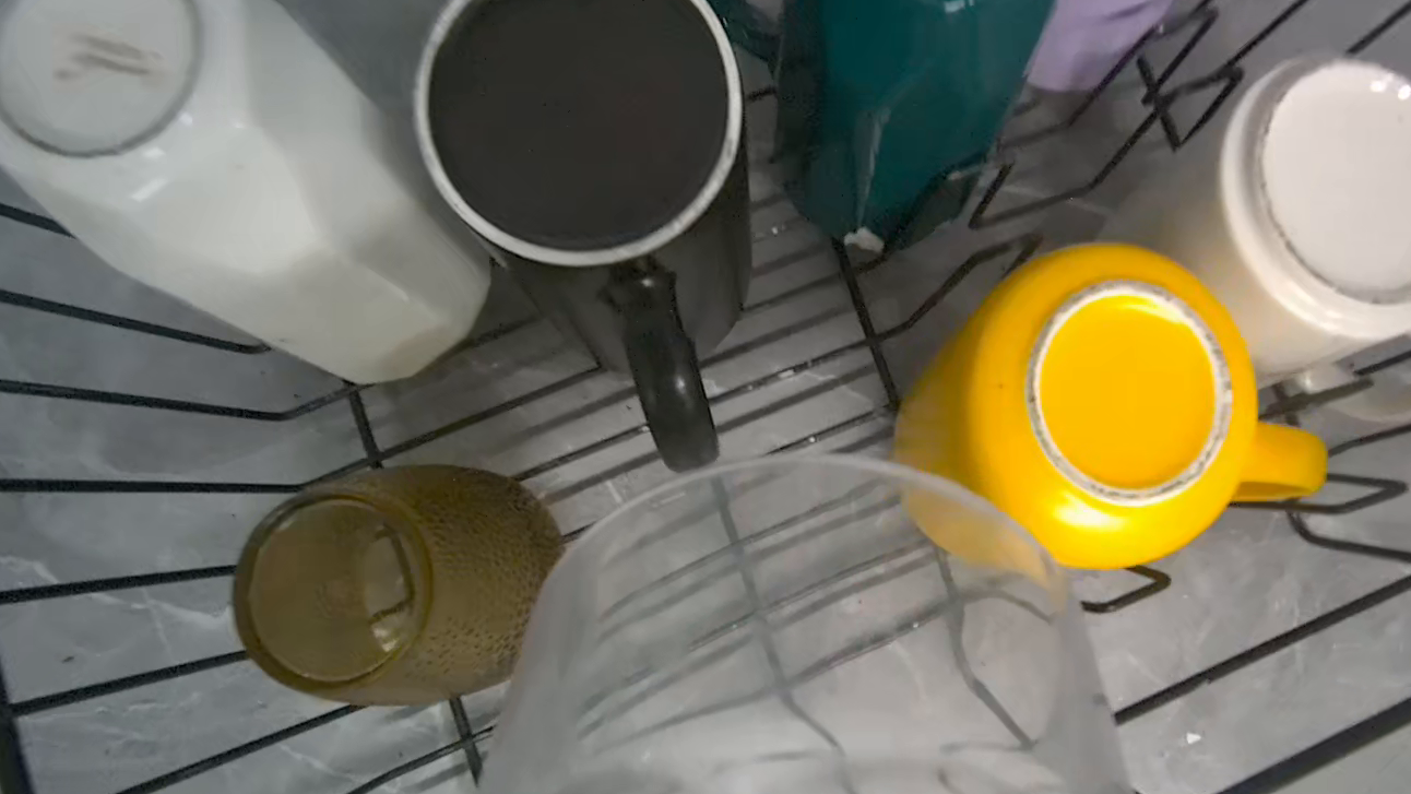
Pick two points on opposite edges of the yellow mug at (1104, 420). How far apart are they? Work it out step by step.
Actual size ≈ 7.7 cm
Edges: (980, 308), (1215, 520)
Size in the image = sqrt((1215 - 980)^2 + (520 - 308)^2) = 316 px
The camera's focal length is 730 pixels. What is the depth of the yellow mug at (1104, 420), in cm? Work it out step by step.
Depth = focal length * actual size / size in the image = 730 * 7.7 / 316 = 17.8 cm
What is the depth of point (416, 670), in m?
0.19
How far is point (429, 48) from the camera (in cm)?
17.4
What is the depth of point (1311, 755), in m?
0.18
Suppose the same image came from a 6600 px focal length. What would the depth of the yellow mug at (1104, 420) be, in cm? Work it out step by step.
Depth = focal length * actual size / size in the image = 6600 * 7.7 / 316 = 160.8 cm
